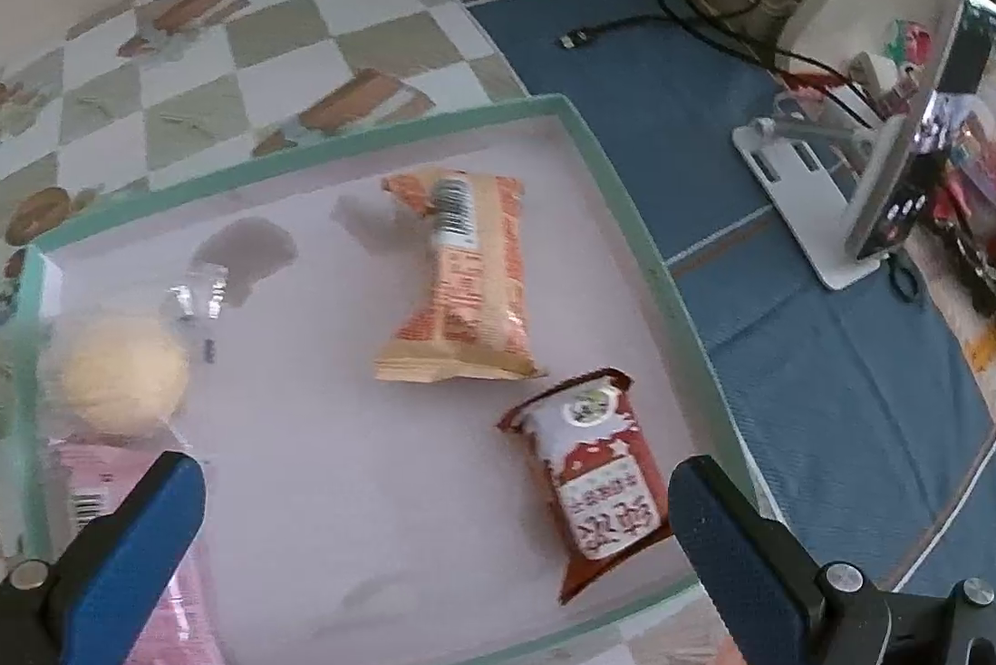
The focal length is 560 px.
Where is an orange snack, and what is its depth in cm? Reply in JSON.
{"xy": [468, 331], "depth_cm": 20.6}
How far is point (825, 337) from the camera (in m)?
0.237
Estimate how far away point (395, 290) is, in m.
0.250
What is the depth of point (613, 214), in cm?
25.0
